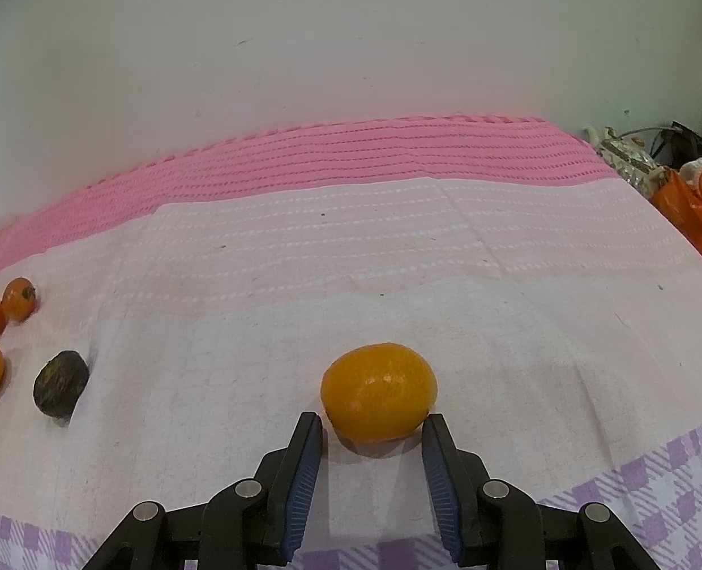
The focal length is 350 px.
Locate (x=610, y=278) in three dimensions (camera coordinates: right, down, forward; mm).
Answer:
(171, -11, 185)

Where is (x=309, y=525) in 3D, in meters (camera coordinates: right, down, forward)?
(-0.015, 0.079, 0.095)

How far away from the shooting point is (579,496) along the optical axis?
92mm

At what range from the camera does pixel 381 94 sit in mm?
367

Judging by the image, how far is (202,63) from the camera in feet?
1.003

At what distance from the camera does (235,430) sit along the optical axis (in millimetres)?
122

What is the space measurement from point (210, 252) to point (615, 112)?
60.0 centimetres

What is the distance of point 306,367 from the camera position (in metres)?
0.144

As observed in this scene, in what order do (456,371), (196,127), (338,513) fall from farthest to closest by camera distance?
(196,127), (456,371), (338,513)

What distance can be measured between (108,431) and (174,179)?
0.264 metres

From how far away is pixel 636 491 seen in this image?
0.287 feet

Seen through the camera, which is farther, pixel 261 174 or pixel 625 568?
pixel 261 174

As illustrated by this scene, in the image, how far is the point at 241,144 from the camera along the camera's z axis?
1.144 ft

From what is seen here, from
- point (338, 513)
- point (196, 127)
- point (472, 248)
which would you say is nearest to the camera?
point (338, 513)

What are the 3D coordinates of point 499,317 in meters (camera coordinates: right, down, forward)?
(0.073, 0.015, 0.160)

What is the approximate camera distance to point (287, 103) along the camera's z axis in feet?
1.175

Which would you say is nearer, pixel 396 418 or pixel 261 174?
pixel 396 418

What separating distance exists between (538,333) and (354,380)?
101 millimetres

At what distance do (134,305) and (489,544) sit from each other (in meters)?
0.202

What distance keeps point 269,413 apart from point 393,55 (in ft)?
1.267

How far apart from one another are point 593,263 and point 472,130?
0.217 metres

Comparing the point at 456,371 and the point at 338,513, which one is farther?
the point at 456,371

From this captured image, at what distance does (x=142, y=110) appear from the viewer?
0.320m
